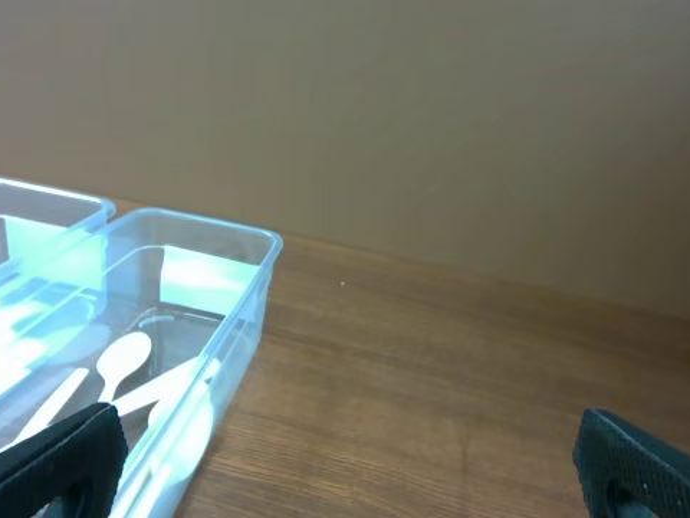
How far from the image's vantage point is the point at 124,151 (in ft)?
2.075

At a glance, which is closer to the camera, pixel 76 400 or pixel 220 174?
pixel 76 400

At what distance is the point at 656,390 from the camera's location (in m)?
0.449

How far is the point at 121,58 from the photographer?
577 millimetres

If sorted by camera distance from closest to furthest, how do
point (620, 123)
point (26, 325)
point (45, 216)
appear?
1. point (26, 325)
2. point (45, 216)
3. point (620, 123)

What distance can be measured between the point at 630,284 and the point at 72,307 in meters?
0.643

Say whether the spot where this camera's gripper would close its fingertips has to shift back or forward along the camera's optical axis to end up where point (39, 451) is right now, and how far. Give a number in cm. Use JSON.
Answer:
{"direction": "back", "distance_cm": 2.4}

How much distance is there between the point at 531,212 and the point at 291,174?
12.18 inches

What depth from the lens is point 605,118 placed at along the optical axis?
0.522m

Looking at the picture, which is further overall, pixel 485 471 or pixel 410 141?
pixel 410 141

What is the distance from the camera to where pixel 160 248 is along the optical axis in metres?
0.408

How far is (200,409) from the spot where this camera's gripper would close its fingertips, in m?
0.241

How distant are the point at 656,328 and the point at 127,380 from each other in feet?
1.927

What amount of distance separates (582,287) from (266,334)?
1.416 feet

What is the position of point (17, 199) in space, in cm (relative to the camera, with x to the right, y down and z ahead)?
(-28.3, -5.2, 40.3)

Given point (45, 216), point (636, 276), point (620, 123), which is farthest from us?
point (636, 276)

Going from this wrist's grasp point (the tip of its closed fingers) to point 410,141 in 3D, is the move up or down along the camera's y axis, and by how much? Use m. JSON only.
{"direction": "up", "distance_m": 0.177}

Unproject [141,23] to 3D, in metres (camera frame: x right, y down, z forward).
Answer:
(-0.243, -0.281, 0.554)

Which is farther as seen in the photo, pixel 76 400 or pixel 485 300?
pixel 485 300

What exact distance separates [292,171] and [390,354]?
28.9cm

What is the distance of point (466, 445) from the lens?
0.347m

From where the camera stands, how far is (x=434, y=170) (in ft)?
1.894

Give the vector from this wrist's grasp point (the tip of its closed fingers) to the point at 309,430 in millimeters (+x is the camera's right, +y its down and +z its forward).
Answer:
(-26, 88, 239)

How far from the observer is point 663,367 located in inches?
19.30

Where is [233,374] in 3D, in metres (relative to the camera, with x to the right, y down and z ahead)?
(-0.084, 0.087, 0.352)

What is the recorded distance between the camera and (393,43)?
0.521m

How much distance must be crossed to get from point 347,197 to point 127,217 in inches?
11.71
